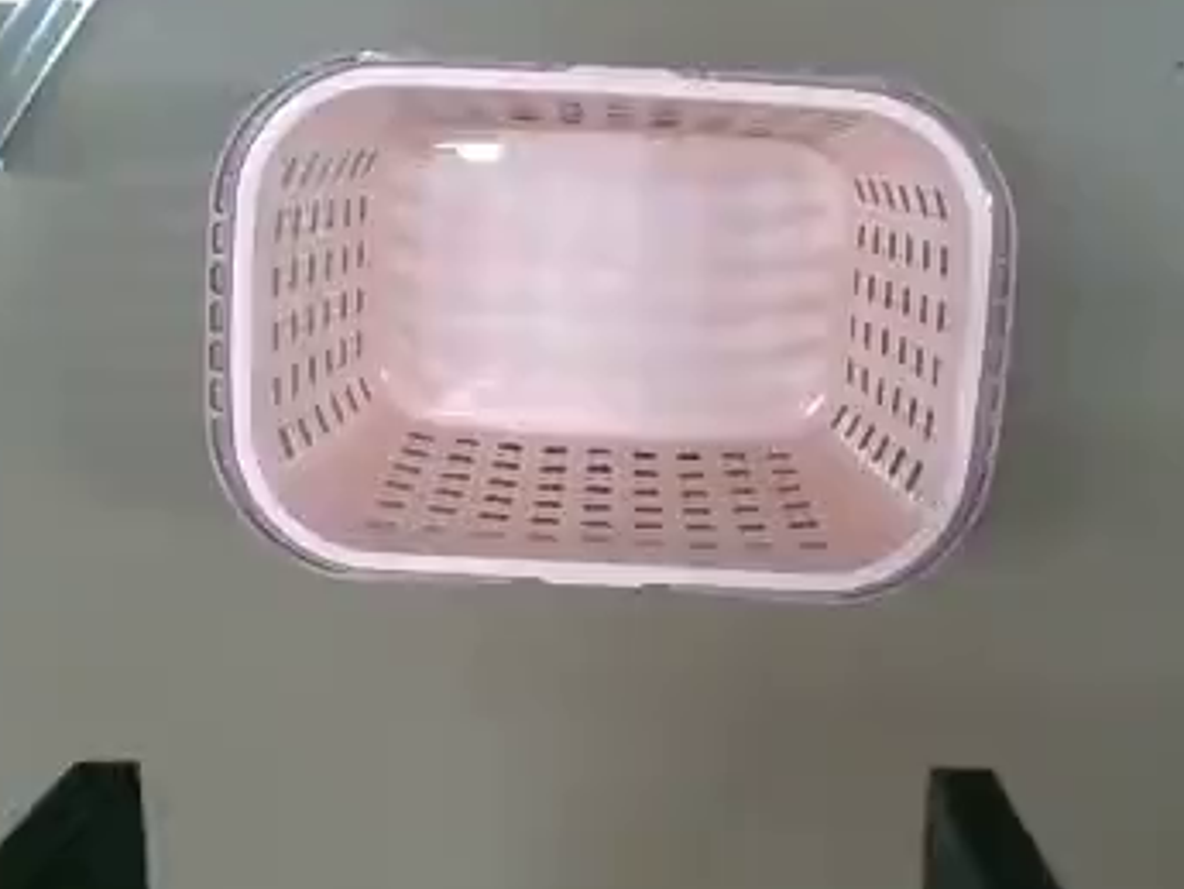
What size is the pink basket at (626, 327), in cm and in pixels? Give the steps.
Actual size ≈ 29.6 cm
Edges: (210, 306), (1002, 348)
Size in pixels = √((1002 − 210)² + (348 − 306)²) = 793 px
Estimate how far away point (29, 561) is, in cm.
69.6
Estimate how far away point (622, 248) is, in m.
0.66
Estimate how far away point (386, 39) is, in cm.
65.2
